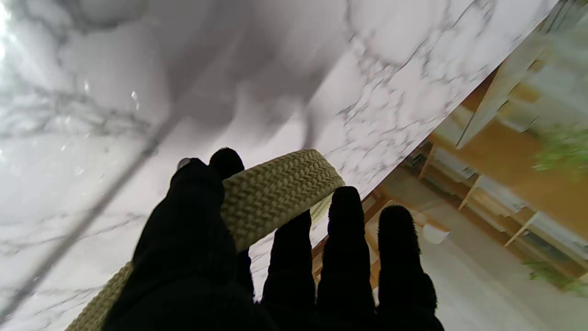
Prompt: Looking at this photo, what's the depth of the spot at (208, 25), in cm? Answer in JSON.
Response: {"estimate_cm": 10.7}

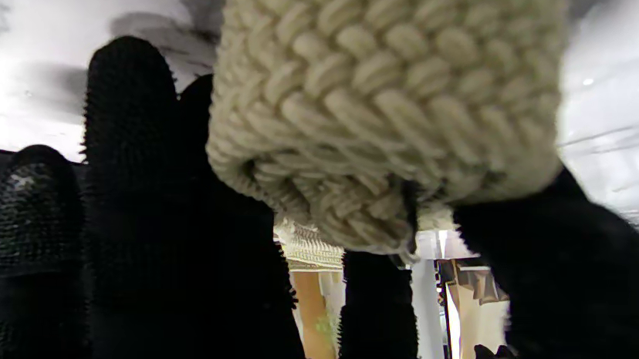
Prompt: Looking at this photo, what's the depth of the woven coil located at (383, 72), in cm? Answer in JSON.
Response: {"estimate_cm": 5.2}

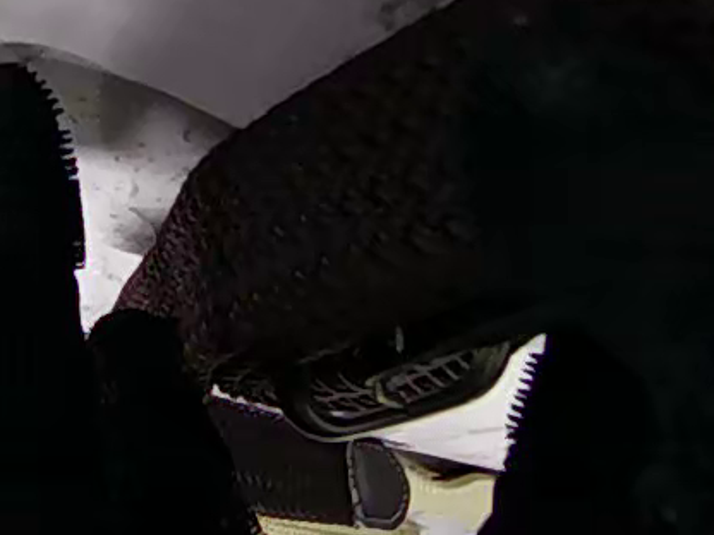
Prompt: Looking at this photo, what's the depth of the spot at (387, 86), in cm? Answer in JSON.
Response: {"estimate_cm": 12.0}

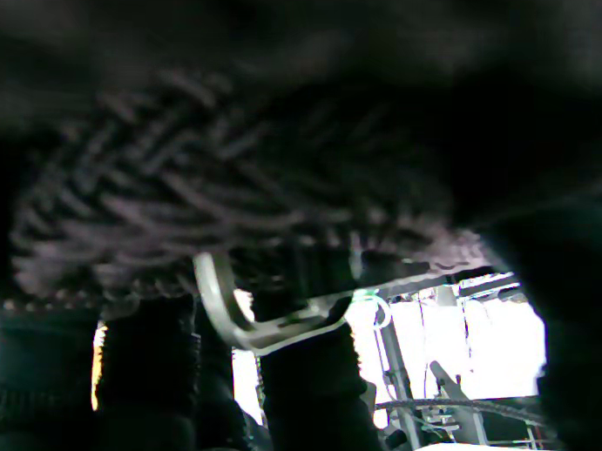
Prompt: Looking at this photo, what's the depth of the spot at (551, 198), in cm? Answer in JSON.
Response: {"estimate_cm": 6.6}

